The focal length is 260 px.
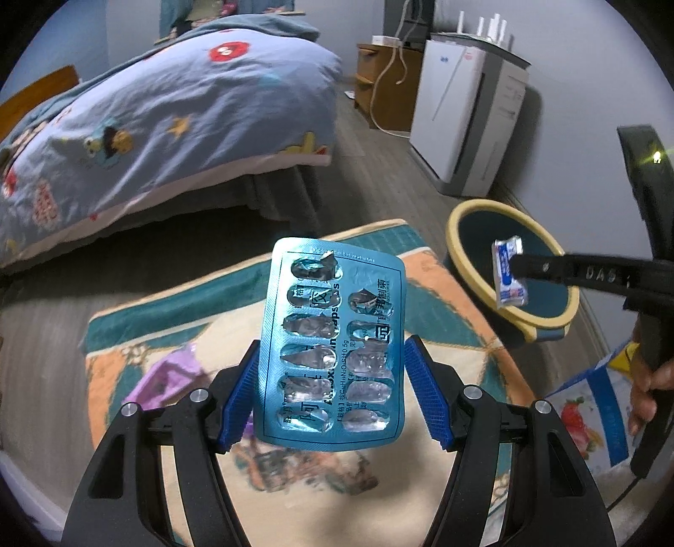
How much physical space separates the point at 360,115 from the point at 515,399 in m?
1.667

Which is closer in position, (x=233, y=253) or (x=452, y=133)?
(x=233, y=253)

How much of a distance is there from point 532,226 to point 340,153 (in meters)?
0.853

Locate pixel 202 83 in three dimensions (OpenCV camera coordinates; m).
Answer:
(-0.230, -0.332, 0.304)

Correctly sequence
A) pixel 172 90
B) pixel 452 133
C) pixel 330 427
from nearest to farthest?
pixel 330 427
pixel 172 90
pixel 452 133

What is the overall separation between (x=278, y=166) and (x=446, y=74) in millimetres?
736

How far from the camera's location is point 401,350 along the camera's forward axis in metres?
0.116

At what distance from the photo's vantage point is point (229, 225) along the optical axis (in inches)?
27.87

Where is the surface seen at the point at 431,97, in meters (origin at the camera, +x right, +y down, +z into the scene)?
(0.361, -0.692, 0.771)

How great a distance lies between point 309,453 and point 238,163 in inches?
16.62

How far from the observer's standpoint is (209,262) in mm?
621

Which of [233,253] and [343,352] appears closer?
[343,352]

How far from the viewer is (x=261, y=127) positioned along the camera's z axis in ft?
1.129

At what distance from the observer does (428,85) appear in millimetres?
760

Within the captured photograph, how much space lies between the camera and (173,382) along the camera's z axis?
208 millimetres

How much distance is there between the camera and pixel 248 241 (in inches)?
26.37

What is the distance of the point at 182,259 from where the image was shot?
2.037 ft

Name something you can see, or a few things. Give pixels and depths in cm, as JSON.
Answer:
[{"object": "blue quilt", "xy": [189, 110], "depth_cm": 32.5}, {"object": "purple wrapper", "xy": [168, 374], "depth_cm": 20.8}, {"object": "blue blister pack", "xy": [332, 344], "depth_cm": 10.6}, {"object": "white appliance", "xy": [463, 118], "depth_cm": 64.0}]
